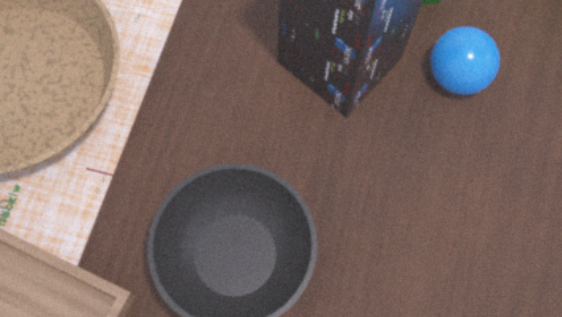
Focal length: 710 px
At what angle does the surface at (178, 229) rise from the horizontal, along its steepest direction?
Approx. 53°
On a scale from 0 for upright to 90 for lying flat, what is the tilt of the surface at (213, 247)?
Approx. 90°
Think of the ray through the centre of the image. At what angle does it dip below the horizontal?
Approx. 71°
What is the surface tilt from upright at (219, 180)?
Approx. 22°
